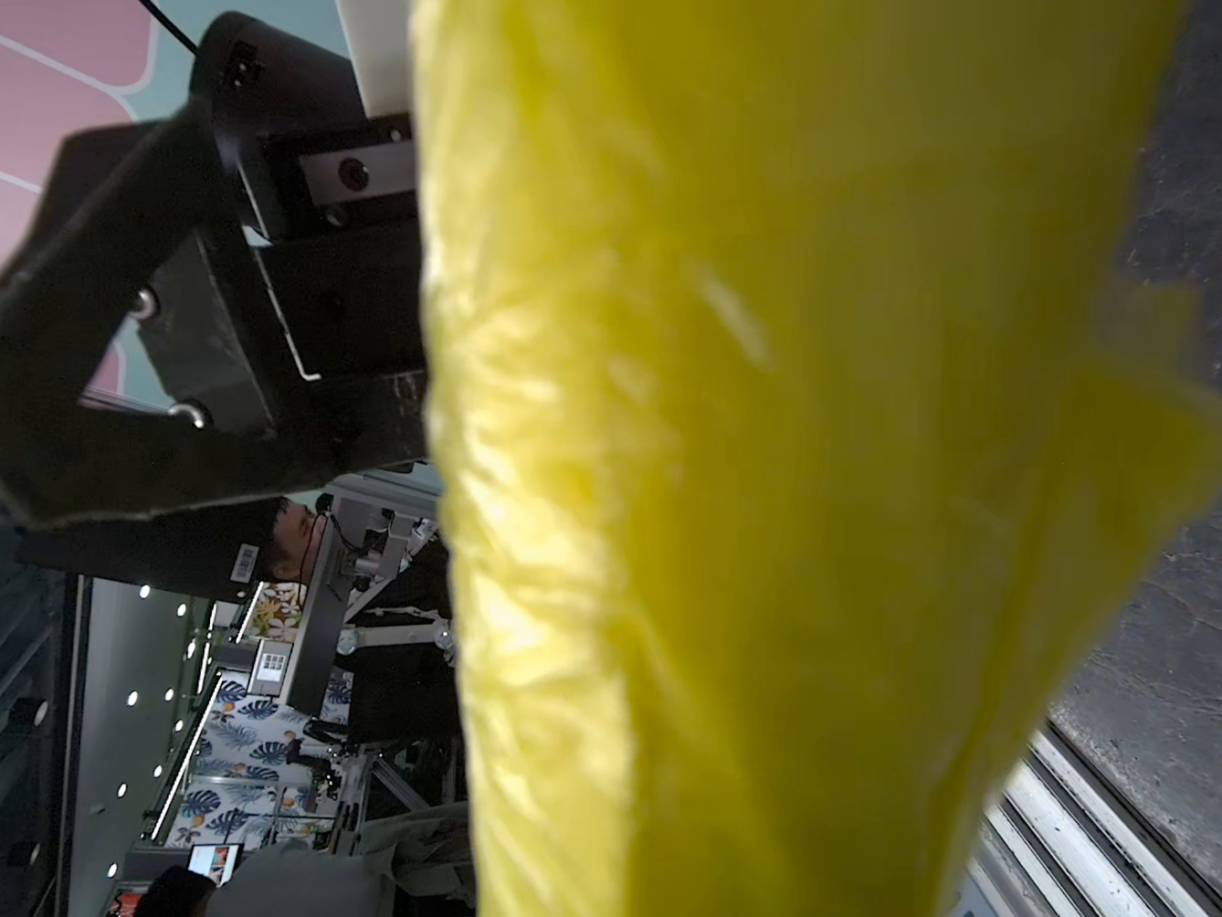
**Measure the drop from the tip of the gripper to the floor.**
31.0 cm.

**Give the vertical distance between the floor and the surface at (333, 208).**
38.4 cm.

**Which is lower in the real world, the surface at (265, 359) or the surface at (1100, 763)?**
The surface at (1100, 763).

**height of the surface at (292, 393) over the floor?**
38.2 cm.

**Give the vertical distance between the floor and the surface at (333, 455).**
37.2 cm.

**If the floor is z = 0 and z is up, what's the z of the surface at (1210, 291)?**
0.0 cm.

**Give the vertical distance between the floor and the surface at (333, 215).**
38.3 cm.

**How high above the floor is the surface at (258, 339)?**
38.9 cm.

